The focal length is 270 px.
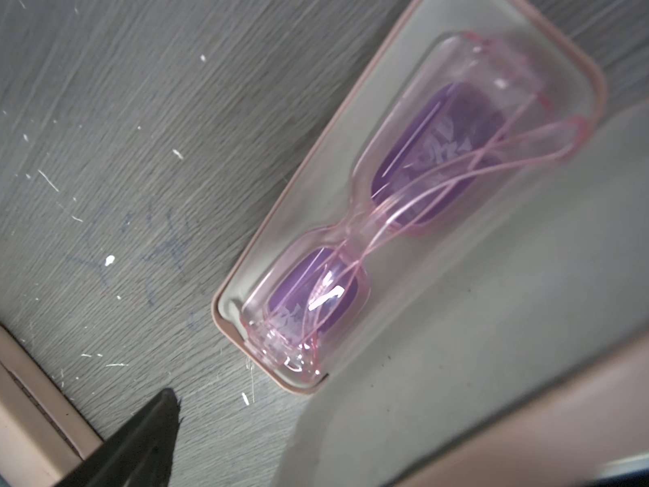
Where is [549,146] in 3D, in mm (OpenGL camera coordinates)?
(80, 32, -102)

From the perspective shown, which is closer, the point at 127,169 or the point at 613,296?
the point at 613,296

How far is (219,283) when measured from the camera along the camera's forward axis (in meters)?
0.15

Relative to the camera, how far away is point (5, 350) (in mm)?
185

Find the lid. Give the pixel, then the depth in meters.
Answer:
(521, 401), 0.130 meters

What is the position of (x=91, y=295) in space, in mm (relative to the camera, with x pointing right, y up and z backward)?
(-154, -32, -170)

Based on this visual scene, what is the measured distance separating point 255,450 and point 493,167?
202mm

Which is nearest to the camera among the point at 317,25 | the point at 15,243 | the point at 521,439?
the point at 317,25

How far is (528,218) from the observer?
11.0 centimetres

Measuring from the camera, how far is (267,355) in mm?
154

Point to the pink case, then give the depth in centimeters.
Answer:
(301, 210), 12.7 centimeters

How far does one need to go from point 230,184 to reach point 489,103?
0.11 m

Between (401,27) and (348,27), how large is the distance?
0.02 m

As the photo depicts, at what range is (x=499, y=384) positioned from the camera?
130mm

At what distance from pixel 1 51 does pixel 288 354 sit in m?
0.22

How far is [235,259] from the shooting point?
14.1 centimetres

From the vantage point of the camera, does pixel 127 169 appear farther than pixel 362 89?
Yes

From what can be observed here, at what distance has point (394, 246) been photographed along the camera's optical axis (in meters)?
0.12

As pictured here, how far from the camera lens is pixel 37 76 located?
0.14 m
